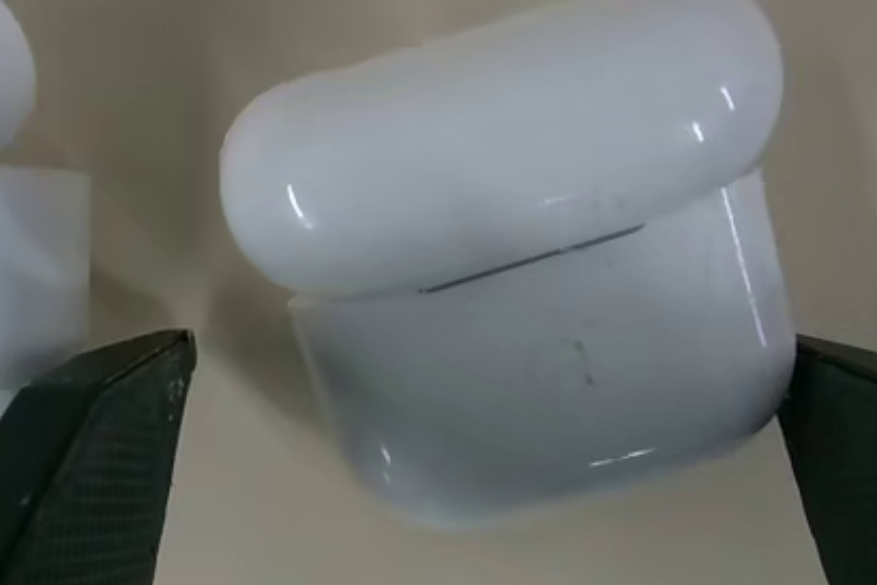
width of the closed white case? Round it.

around 5 cm

